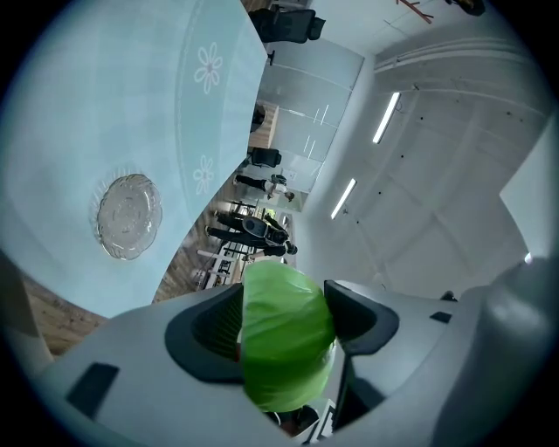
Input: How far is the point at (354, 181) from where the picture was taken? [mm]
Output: Approx. 2786 millimeters
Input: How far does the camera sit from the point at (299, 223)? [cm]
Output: Approx. 472.3 centimeters
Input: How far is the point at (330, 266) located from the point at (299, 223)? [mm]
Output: Approx. 1849 millimeters
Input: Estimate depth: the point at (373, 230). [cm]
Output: Approx. 298.3 centimeters
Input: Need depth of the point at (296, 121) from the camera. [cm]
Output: Approx. 294.9 centimeters
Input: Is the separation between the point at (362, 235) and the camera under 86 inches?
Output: No
